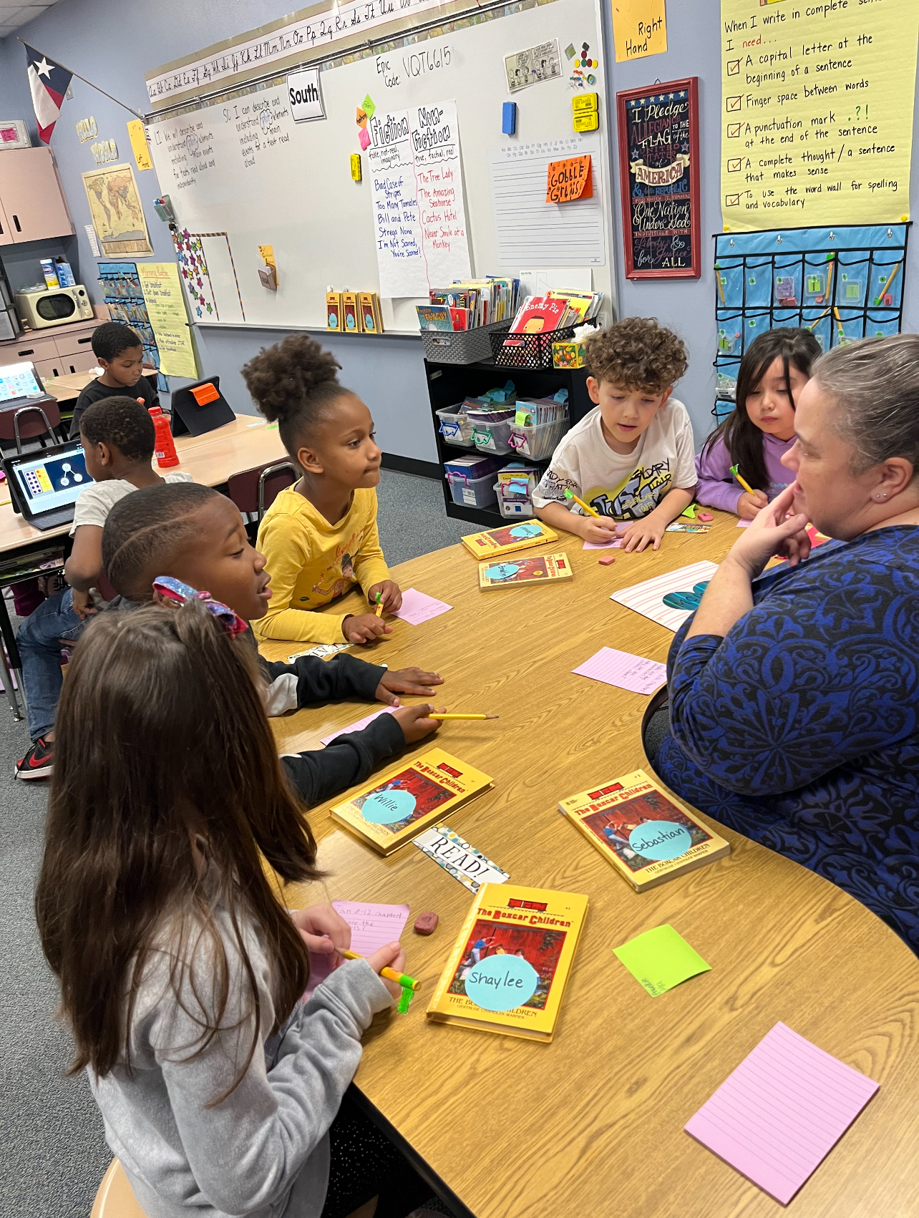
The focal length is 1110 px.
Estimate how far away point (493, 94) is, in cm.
365.5
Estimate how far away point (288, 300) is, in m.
4.963
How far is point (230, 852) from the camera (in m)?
1.367
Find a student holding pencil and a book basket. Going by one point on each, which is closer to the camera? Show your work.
Student holding pencil: at (321, 499), depth ≈ 235.2 cm
Book basket: at (532, 346), depth ≈ 362.9 cm
Comparison: 235.2 < 362.9
Closer: student holding pencil
